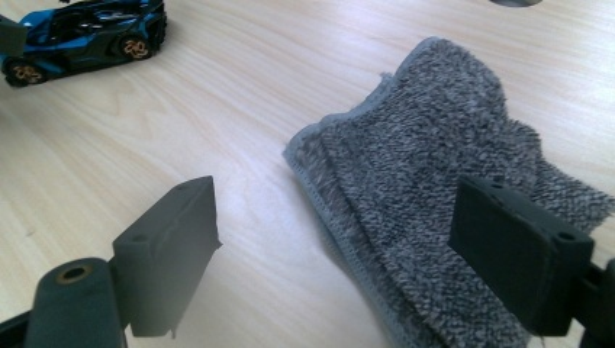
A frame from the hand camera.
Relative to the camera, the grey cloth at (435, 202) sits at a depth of 13 centimetres.
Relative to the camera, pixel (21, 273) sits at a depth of 17 centimetres.
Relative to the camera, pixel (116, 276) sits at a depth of 6 centimetres.
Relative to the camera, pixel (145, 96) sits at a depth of 24 centimetres.
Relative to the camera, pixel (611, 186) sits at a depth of 16 centimetres.
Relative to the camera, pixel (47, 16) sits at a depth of 25 centimetres.
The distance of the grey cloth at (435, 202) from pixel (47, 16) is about 32 centimetres.
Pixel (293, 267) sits 16 centimetres from the camera.
